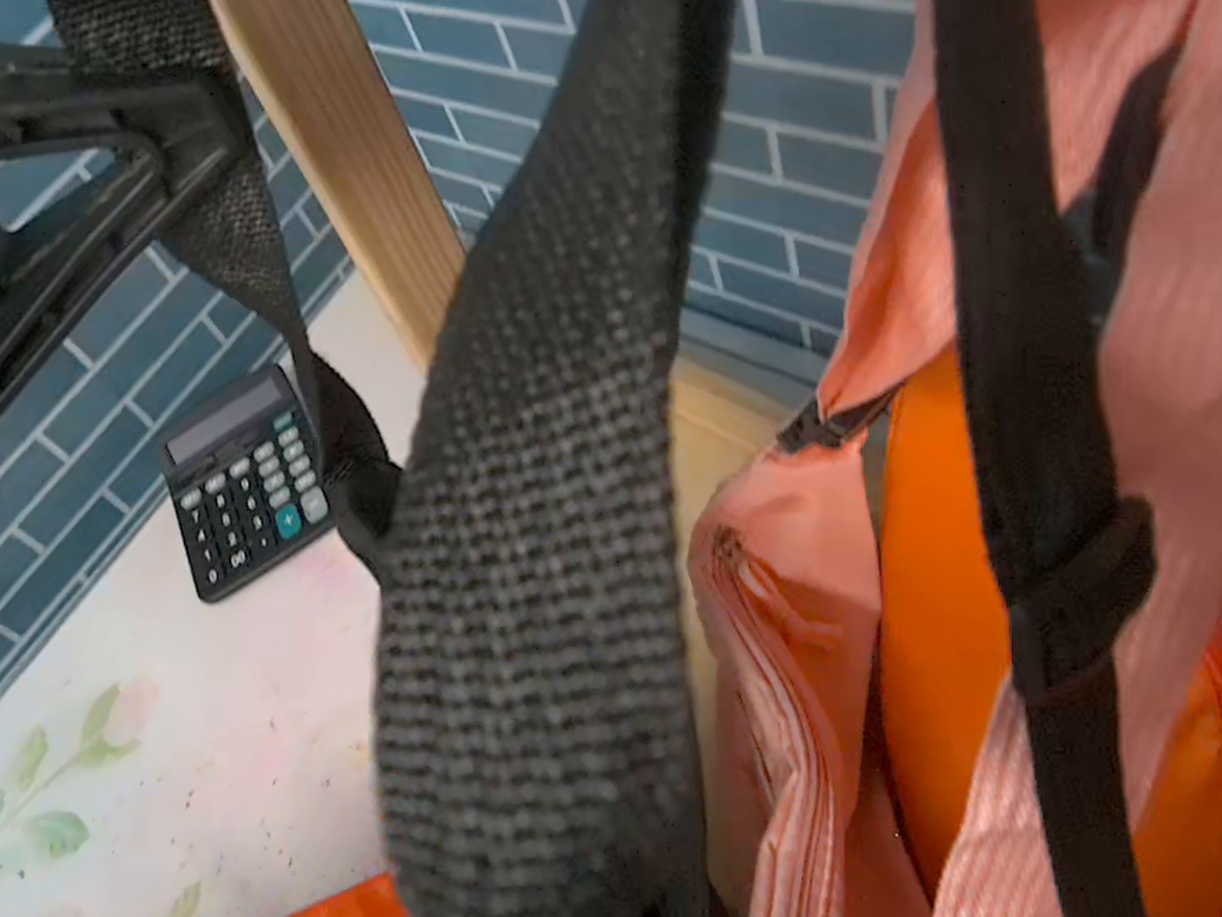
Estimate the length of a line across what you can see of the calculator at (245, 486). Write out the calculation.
True span ~ 14.0 cm
Opposite edges: (220, 391), (268, 569)
Span in the image = sqrt((268 - 220)**2 + (569 - 391)**2) = 184 px
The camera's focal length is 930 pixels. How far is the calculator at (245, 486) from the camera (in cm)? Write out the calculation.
Distance = focal length * true span / span in the image = 930 * 14.0 / 184 = 70.8 cm
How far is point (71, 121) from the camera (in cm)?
13.5
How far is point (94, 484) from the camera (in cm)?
76.4
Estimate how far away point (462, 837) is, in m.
0.065
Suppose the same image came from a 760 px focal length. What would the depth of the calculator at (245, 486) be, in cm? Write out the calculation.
Distance = focal length * true span / span in the image = 760 * 14.0 / 184 = 57.8 cm
